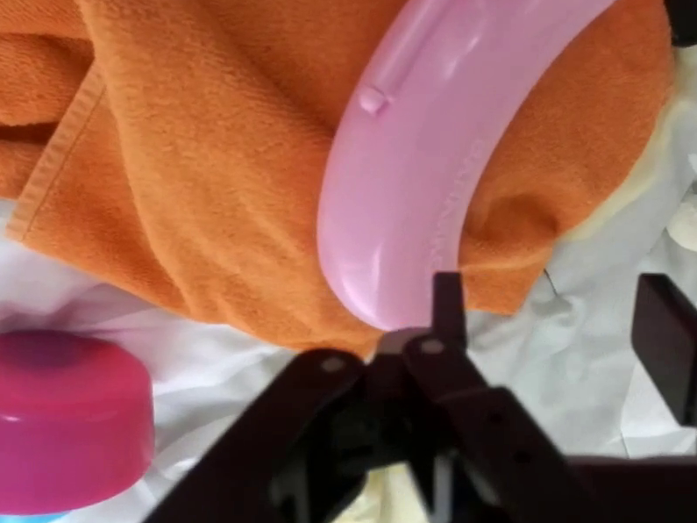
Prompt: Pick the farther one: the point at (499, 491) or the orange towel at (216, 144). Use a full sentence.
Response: Between the point at (499, 491) and the orange towel at (216, 144), the more distant from the lens is the orange towel at (216, 144).

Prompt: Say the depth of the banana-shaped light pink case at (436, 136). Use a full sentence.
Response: Seen from the camera, the banana-shaped light pink case at (436, 136) lies at a depth of 0.212 meters.

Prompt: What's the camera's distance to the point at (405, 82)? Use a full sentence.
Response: The distance from the camera to the point at (405, 82) is 0.202 meters.

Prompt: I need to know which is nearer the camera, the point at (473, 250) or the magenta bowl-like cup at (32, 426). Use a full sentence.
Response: Of the point at (473, 250) and the magenta bowl-like cup at (32, 426), the lower depth value goes to the point at (473, 250).

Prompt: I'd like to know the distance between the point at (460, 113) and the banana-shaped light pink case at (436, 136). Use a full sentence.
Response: The vector from the point at (460, 113) to the banana-shaped light pink case at (436, 136) has a length of 0.011 meters.

